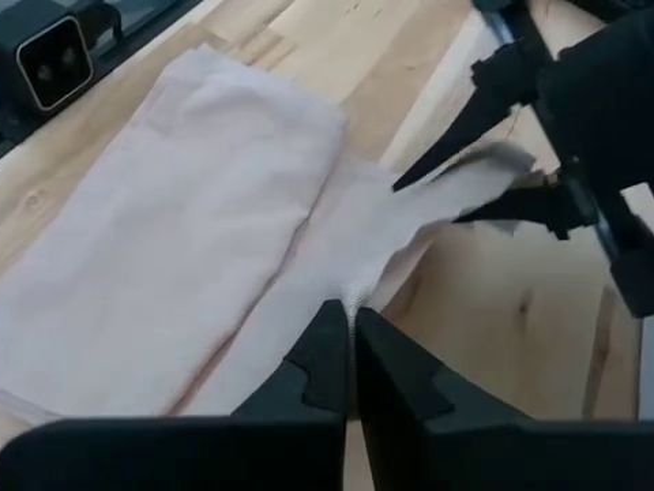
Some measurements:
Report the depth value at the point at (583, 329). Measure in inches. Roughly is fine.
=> 11 inches
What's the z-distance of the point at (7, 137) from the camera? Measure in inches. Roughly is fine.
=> 10 inches
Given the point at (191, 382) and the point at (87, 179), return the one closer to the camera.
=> The point at (191, 382)
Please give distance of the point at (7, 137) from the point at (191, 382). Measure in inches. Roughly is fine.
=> 7 inches
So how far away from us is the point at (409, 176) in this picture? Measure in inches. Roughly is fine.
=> 10 inches
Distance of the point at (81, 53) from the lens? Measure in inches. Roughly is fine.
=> 10 inches
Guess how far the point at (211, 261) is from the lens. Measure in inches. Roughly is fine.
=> 10 inches
